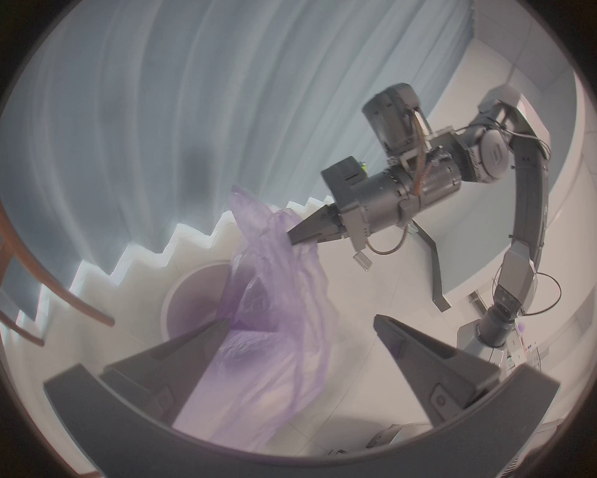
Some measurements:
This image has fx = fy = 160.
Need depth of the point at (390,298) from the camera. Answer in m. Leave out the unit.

0.801

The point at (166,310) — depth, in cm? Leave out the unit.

20.1

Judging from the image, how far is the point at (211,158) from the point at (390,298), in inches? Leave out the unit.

40.2

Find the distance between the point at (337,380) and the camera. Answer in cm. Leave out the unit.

42.6

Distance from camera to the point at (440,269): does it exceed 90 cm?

Yes

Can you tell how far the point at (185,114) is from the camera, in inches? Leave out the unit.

11.1

